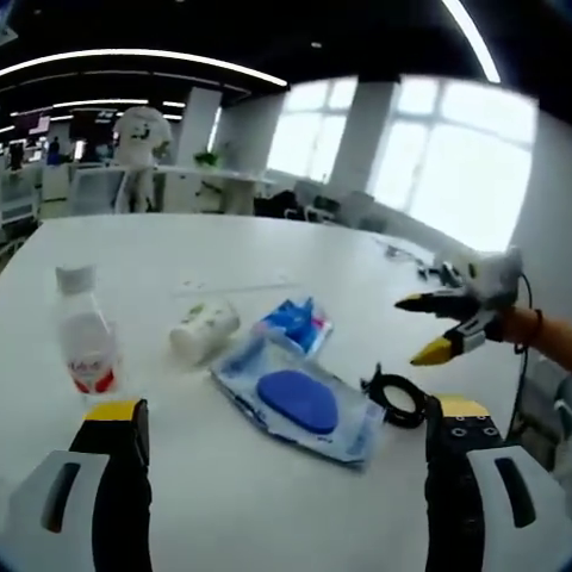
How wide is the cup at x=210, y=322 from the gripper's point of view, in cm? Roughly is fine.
6
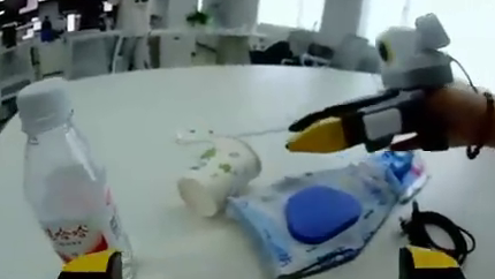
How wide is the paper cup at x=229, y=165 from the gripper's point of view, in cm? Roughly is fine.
5
